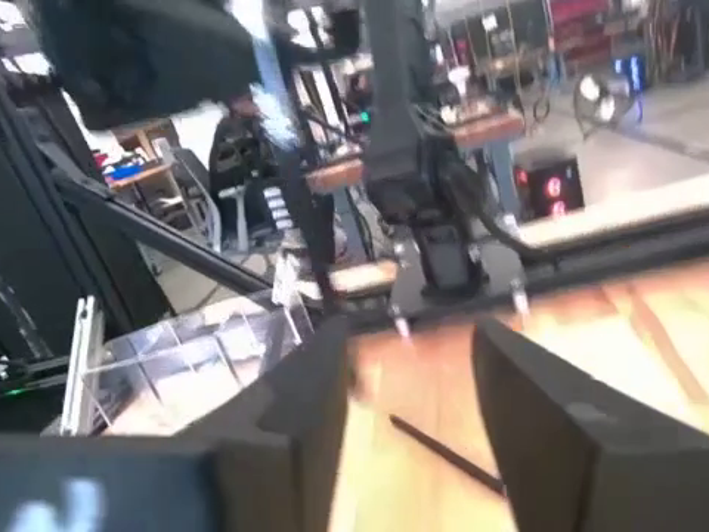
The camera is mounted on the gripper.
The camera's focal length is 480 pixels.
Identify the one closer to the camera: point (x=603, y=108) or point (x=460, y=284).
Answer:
Point (x=460, y=284).
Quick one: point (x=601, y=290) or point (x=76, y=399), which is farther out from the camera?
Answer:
Point (x=76, y=399).
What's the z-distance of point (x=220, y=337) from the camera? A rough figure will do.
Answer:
Approx. 16in.
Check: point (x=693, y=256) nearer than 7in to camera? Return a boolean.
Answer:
False
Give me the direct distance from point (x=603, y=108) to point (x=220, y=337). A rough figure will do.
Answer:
Approx. 183in.
